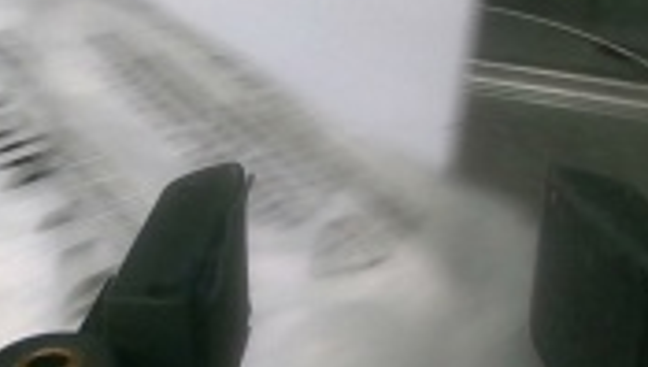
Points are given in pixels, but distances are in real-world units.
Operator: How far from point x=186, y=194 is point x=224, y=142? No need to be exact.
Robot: 14 cm.
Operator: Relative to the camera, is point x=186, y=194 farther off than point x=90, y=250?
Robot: No.
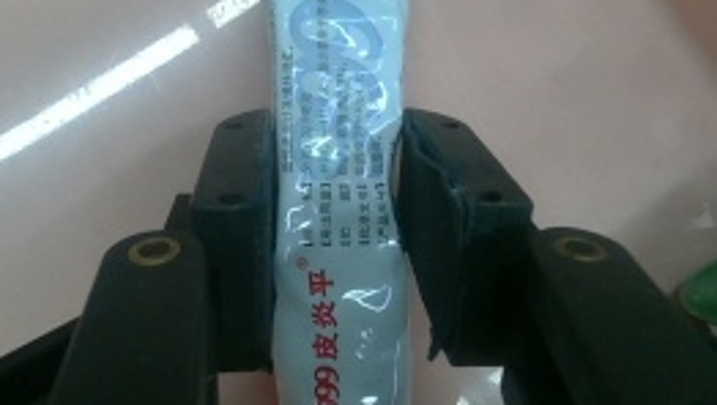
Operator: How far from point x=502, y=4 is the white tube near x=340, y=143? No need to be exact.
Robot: 5 cm.
